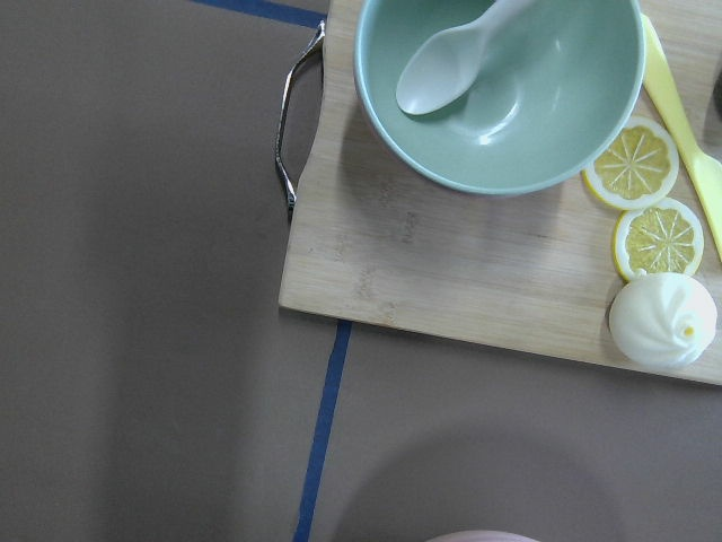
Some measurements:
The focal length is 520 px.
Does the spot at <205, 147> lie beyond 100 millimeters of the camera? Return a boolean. true
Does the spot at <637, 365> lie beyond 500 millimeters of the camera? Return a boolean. false
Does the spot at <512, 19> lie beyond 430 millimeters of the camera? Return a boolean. false
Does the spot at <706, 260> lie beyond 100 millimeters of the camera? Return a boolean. true
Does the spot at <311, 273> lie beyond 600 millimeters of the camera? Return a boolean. false
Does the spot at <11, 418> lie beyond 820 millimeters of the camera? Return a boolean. false
